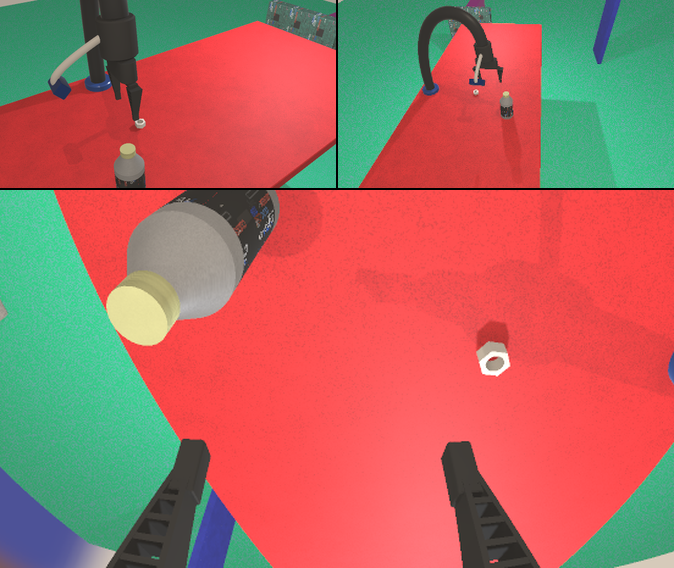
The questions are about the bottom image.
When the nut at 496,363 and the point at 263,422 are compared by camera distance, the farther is the point at 263,422.
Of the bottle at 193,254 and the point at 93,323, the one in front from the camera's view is the bottle at 193,254.
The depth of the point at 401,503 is 49.9cm.
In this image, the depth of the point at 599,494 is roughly 46.3cm.
